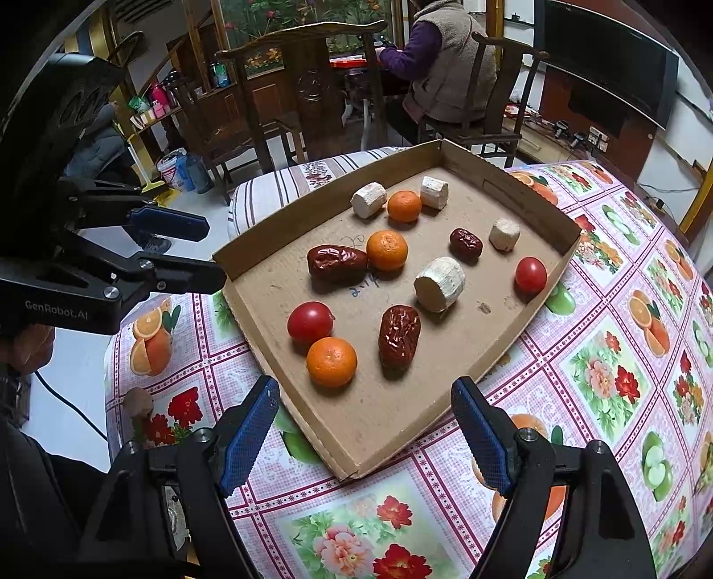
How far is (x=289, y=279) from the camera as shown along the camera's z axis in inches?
9.20

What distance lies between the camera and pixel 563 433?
15.2 centimetres

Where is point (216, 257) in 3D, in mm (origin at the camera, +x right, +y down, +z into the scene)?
(-128, -42, 212)

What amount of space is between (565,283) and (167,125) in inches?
131.62

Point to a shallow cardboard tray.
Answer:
[473,370]

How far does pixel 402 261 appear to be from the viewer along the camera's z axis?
0.719 feet

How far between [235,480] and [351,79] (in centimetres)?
155.0

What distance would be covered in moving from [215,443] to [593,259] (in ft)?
1.22

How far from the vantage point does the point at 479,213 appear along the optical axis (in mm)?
266

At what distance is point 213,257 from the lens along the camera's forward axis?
8.23 inches

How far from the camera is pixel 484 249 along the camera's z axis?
24.1 cm

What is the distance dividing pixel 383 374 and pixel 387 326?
1.39 inches

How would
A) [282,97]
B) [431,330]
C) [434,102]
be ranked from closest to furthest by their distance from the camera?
1. [431,330]
2. [434,102]
3. [282,97]

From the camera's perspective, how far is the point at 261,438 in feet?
0.30

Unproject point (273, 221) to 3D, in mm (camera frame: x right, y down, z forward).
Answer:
(-82, -77, 231)

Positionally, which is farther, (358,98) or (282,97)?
(282,97)

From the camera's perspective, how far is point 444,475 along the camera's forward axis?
0.498 feet

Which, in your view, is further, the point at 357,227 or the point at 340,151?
the point at 340,151
